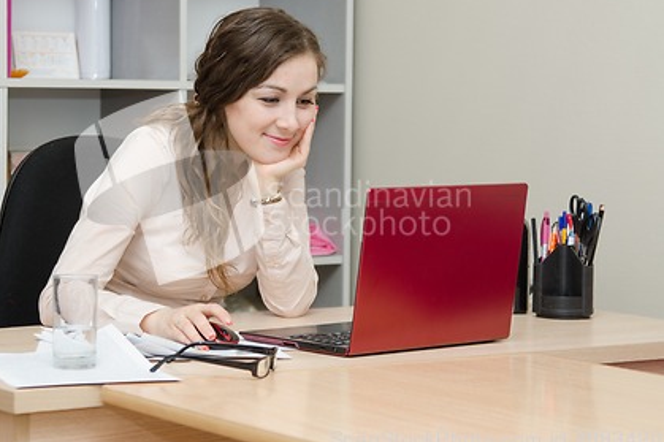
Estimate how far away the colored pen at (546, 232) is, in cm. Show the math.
Edge pixels: (545, 211), (544, 258)
True size across the line of sight ≈ 8.6 cm
Apparent size = sqrt((545 - 544)^2 + (258 - 211)^2) = 47 px
Focal length ≈ 1190 px
Depth = focal length * true size / apparent size = 1190 * 8.6 / 47 = 217.7 cm
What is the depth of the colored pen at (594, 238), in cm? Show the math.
Edge pixels: (602, 204), (589, 265)
True size across the line of sight ≈ 11.2 cm
Apparent size = sqrt((602 - 589)^2 + (265 - 204)^2) = 62 px
Depth = focal length * true size / apparent size = 1190 * 11.2 / 62 = 215.0 cm
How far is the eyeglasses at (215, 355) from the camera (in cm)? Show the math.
Edge pixels: (156, 361), (274, 368)
True size across the line of sight ≈ 15.1 cm
Apparent size = sqrt((274 - 156)^2 + (368 - 361)^2) = 118 px
Depth = focal length * true size / apparent size = 1190 * 15.1 / 118 = 152.3 cm
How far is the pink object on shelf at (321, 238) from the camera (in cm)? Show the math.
Edge pixels: (315, 223), (315, 256)
True size across the line of sight ≈ 8.8 cm
Apparent size = 256 - 223 = 33 px
Depth = focal length * true size / apparent size = 1190 * 8.8 / 33 = 317.3 cm
